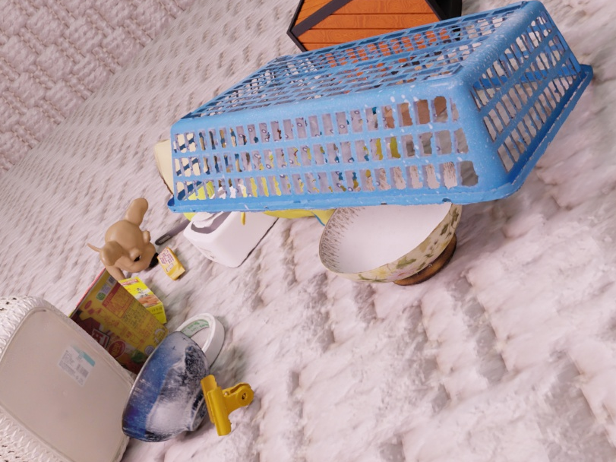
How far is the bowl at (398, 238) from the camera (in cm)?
62.3
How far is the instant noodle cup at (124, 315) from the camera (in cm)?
84.7
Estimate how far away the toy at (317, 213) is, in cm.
79.0
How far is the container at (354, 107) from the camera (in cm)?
67.1
